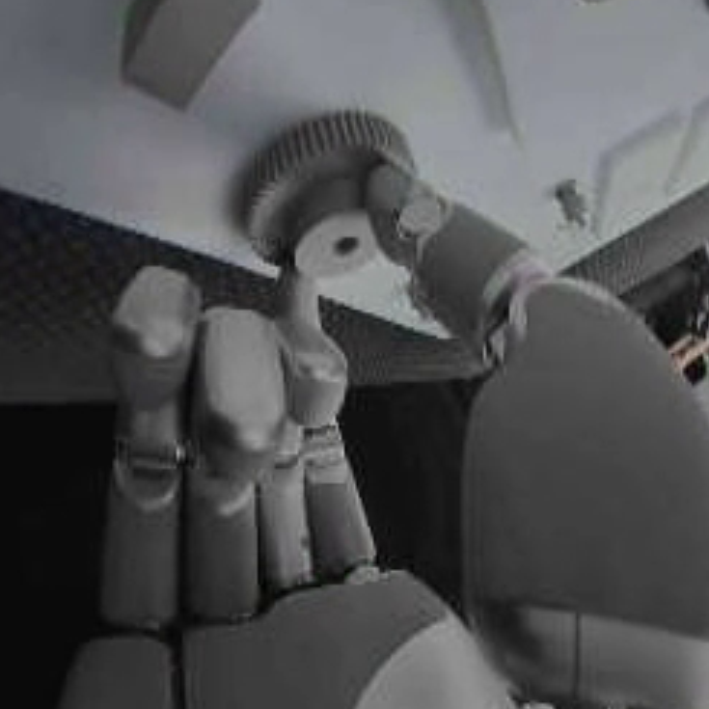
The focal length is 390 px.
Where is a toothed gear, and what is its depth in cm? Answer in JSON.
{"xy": [325, 149], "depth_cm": 10.5}
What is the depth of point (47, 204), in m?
0.090
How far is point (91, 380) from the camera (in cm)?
18.6
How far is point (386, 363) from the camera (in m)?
0.397
